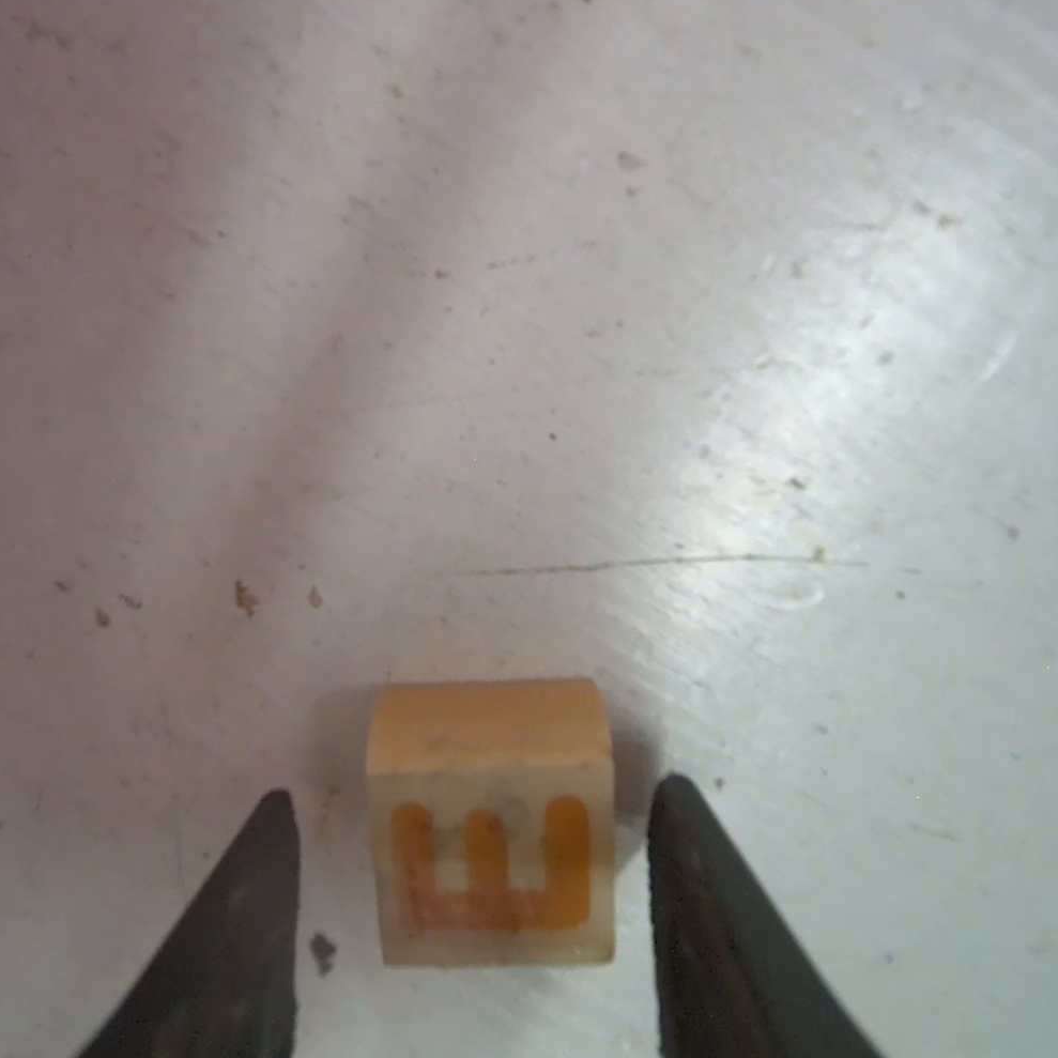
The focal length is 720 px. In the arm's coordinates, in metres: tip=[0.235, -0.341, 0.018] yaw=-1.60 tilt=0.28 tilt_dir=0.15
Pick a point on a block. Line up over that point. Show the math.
Block: at (489, 760)
Spot straight below the gripper: (447, 837)
Gap right in the image ~ 0.006 m
Gap up in the image ~ 0.015 m
Image right, in the arm's axes = (cos(yaw), sin(yaw)) = (cos(-1.60), sin(-1.60)) = (-0.029, -1.000)
Image up, in the arm's axes = (-sin(yaw), cos(yaw)) = (1.000, -0.029)
Move = gap right * image right + gap up * image up = 0.006 * (-0.029, -1.000) + 0.015 * (1.000, -0.029) = (0.015, -0.006) m
New position = tip + move = (0.235, -0.341) + (0.015, -0.006) = (0.250, -0.347) m
Length of the move = sqrt(0.015**2 + (-0.006)**2) = 0.016 m
Lined up already (within 0.02 m)? 0.016 < 0.02, so yes
